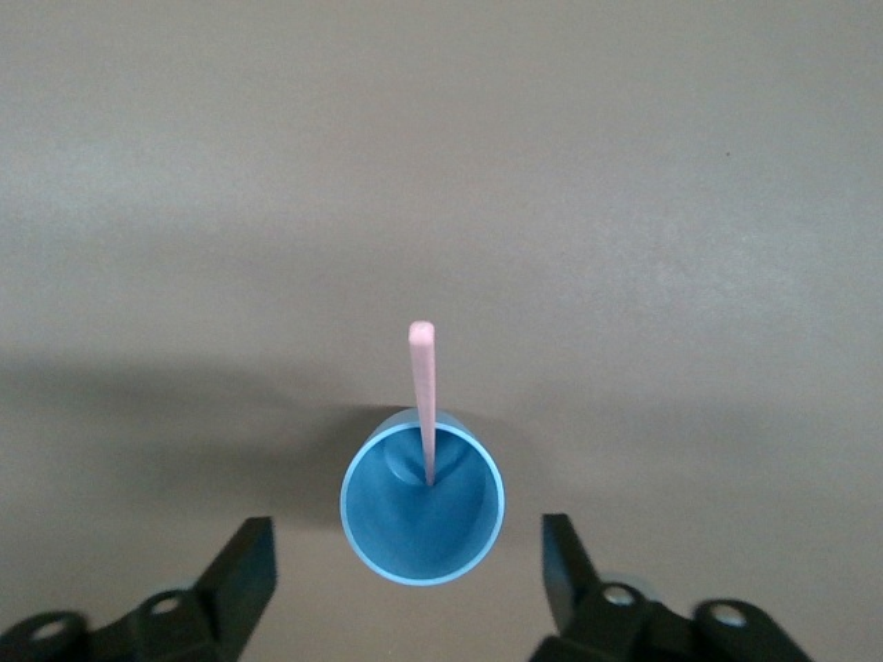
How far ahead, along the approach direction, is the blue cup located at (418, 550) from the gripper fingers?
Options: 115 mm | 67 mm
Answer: 115 mm
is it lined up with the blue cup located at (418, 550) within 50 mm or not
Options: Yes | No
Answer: No
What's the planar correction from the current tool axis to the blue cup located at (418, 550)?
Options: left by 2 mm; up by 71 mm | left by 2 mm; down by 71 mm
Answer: left by 2 mm; down by 71 mm
